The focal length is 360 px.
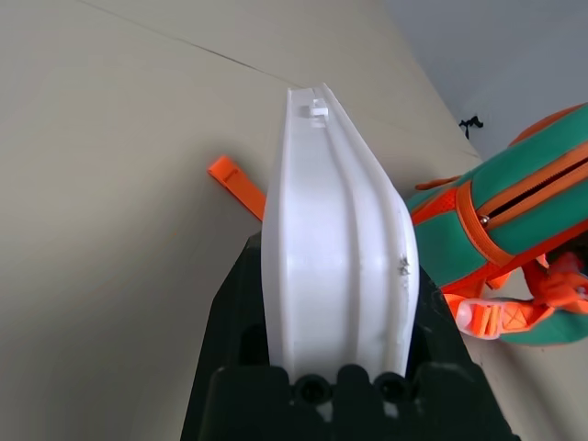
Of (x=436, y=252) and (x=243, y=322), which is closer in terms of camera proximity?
(x=243, y=322)

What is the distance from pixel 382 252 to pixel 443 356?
2.4 cm

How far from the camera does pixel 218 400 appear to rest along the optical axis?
0.060 meters

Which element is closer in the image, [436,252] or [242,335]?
[242,335]

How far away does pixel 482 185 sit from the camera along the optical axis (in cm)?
27.5

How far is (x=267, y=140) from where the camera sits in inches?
13.66

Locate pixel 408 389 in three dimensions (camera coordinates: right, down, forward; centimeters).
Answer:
(2.0, 2.9, 6.4)

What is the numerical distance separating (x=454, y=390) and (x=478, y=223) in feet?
0.776

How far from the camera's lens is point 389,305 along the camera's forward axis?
0.071m

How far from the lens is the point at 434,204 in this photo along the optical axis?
30.0cm

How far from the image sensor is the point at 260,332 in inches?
3.12

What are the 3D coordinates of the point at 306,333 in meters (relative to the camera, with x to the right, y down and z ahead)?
(0.002, 0.022, 0.072)

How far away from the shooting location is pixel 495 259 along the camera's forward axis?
0.272m

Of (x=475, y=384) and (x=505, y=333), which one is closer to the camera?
(x=475, y=384)

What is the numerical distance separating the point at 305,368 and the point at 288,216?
0.100 feet

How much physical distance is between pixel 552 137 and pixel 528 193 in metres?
0.042

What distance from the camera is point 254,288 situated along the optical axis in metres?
0.087

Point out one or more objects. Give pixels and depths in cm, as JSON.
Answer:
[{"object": "case", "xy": [334, 239], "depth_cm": 7.2}]
